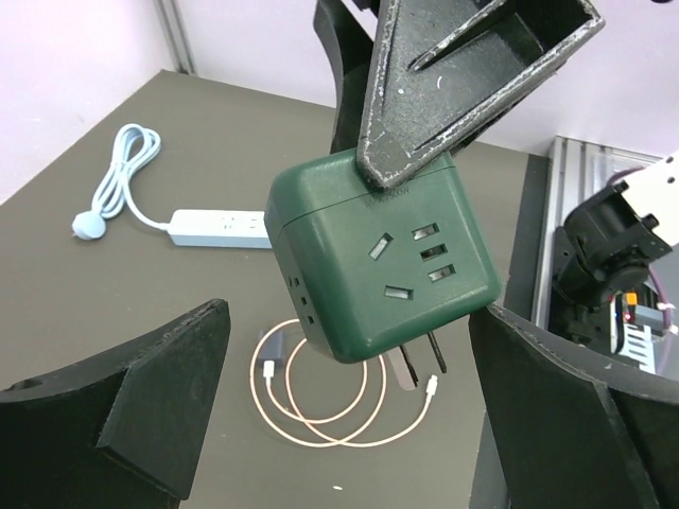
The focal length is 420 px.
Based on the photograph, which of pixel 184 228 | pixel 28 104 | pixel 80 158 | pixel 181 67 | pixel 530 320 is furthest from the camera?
pixel 181 67

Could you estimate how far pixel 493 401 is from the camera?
0.122 m

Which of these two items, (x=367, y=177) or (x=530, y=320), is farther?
(x=530, y=320)

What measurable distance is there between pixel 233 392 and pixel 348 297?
37.3 centimetres

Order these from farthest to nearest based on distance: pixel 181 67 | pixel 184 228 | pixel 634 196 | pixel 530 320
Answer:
pixel 181 67
pixel 184 228
pixel 530 320
pixel 634 196

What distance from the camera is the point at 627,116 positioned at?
0.635 metres

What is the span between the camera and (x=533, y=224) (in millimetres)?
590

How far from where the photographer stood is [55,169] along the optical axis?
635 millimetres

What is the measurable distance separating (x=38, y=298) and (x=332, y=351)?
0.536 meters

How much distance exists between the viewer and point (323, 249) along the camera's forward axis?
4.28 inches

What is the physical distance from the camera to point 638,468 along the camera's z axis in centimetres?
6.1

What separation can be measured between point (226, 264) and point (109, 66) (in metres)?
0.446

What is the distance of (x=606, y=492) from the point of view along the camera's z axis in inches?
2.78

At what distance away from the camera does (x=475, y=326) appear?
140 millimetres

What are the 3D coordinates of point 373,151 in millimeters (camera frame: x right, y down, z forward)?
(8, -28, 110)

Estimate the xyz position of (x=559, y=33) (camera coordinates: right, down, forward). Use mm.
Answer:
(65, -67, 123)

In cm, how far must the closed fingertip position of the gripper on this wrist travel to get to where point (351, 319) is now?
4.1

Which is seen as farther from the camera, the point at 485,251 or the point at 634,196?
the point at 634,196

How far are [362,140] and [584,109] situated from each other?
68.4 cm

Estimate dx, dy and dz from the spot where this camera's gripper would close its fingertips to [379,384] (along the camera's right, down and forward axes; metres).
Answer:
(0.036, 0.119, 0.295)

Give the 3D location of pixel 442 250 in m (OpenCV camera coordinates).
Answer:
(0.028, -0.001, 0.119)

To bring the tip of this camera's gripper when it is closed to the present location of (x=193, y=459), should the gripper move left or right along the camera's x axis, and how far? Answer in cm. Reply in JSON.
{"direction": "left", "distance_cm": 4.4}

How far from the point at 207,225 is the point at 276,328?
0.179m

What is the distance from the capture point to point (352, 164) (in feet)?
0.370

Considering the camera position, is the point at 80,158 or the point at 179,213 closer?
the point at 179,213

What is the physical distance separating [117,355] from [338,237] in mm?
60

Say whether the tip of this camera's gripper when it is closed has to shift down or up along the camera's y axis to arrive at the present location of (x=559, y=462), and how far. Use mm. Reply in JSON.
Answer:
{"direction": "down", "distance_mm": 23}
